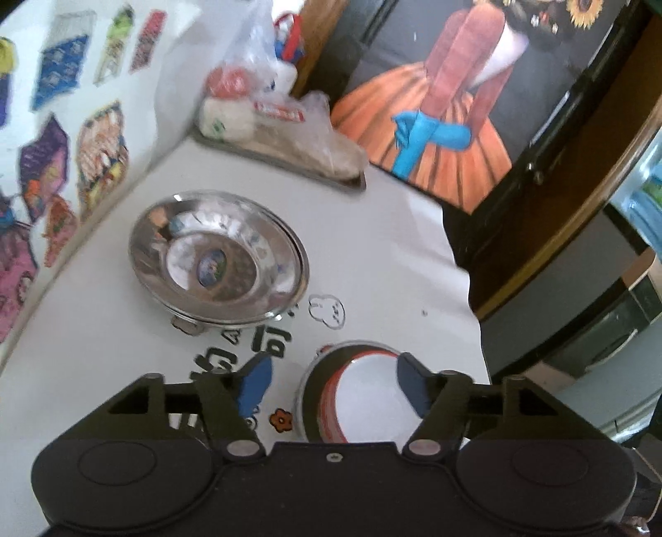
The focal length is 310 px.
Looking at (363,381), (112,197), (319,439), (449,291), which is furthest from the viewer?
(449,291)

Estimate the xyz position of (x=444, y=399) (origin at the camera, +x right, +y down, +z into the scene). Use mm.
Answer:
(32, 33, 82)

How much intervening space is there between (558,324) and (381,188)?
2.158 ft

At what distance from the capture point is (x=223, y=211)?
0.302 meters

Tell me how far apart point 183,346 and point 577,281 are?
97.0 cm

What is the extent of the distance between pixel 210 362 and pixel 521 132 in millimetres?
1061

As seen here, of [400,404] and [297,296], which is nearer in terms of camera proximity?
[400,404]

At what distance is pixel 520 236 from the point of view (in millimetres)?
941

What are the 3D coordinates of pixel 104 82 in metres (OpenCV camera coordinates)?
(-0.182, -0.162, 0.153)

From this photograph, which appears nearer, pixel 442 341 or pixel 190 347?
pixel 190 347

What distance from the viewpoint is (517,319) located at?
89.4 centimetres

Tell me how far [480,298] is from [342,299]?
35.41 inches

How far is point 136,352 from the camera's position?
19.6cm

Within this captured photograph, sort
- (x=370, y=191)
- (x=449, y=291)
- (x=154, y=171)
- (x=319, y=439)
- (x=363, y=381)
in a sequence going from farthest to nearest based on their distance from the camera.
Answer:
1. (x=370, y=191)
2. (x=449, y=291)
3. (x=154, y=171)
4. (x=363, y=381)
5. (x=319, y=439)

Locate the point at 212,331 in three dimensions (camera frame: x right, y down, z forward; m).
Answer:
(-0.100, 0.038, 0.241)

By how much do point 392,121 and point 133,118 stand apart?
74.6 centimetres

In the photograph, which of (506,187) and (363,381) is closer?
(363,381)

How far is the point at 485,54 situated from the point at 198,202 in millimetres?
866

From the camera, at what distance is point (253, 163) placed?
1.417 feet

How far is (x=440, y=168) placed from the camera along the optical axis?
0.908 m

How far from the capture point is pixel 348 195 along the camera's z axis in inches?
19.52

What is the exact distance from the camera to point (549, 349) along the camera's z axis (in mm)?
726

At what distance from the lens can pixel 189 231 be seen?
0.277 metres
